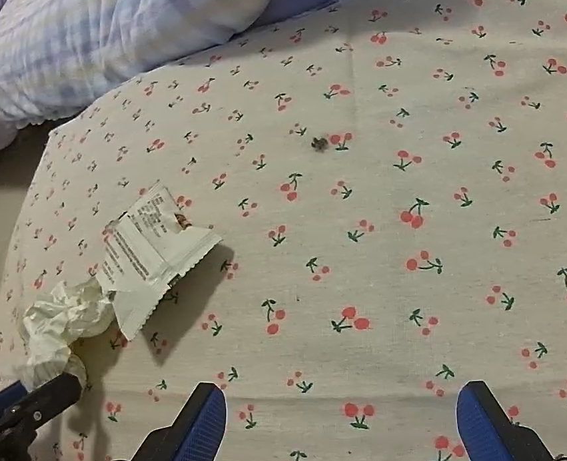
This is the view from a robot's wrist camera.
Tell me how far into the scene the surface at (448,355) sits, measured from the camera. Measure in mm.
164 millimeters
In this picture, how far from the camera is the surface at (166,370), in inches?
8.5 inches
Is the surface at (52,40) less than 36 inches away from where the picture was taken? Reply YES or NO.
YES
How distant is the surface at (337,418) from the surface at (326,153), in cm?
15.1 centimeters
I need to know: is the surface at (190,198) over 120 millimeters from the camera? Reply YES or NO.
YES
